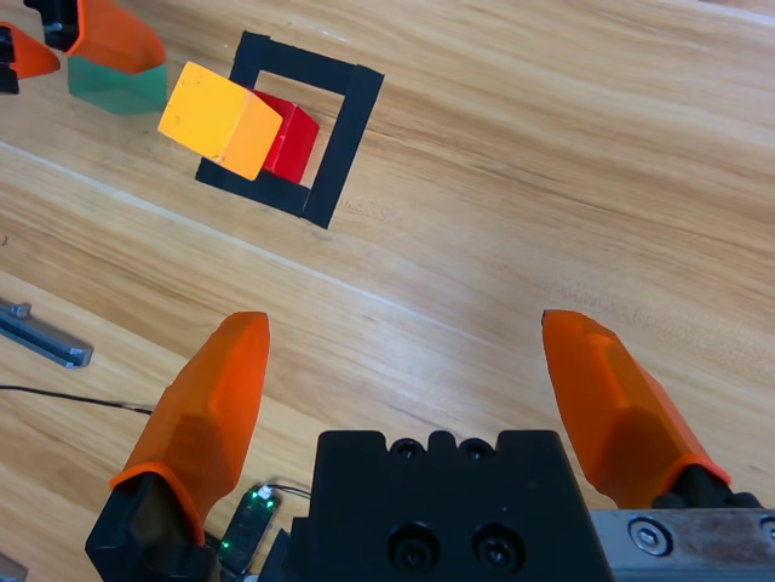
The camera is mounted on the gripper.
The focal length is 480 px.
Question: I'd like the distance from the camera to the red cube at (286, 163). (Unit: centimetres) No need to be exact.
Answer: 28

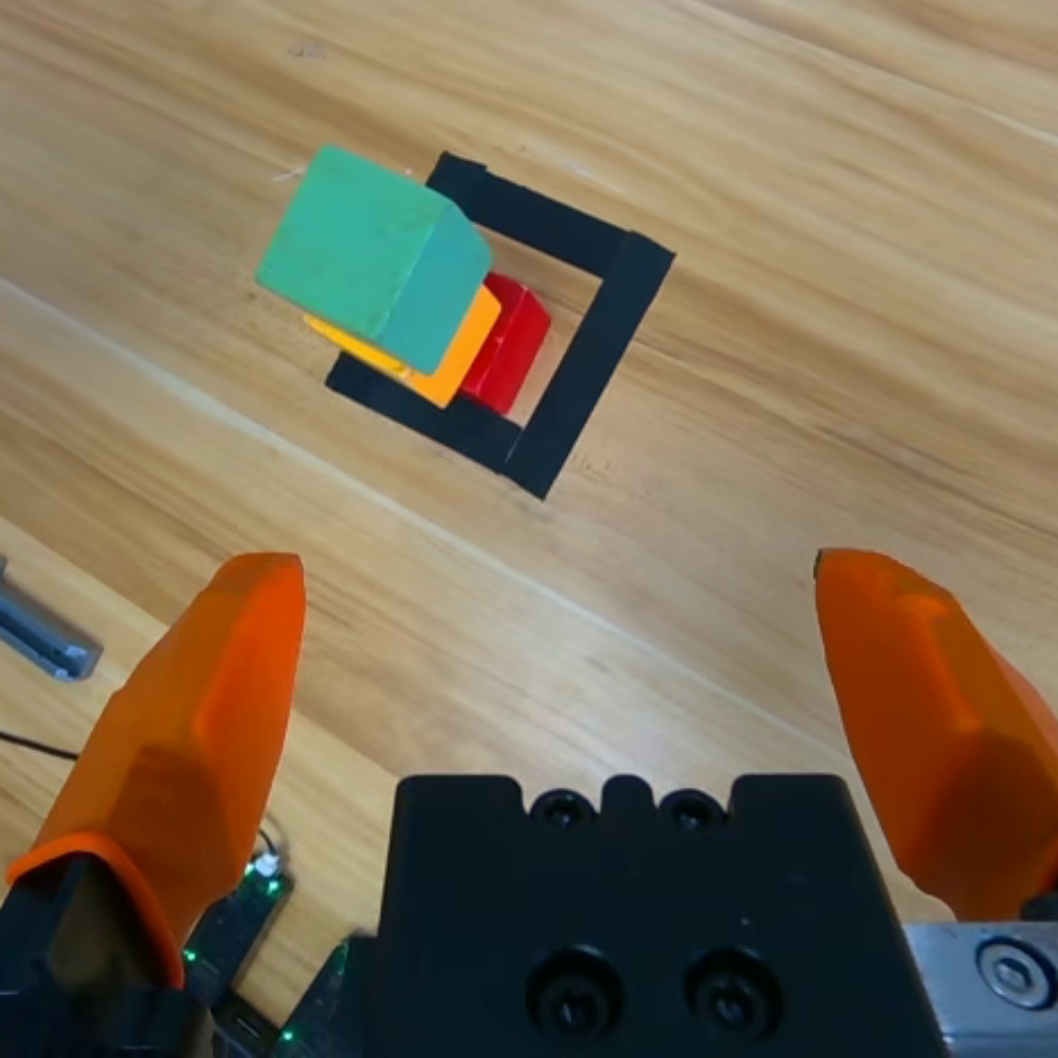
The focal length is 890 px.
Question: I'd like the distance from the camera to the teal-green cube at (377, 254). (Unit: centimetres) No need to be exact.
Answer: 22

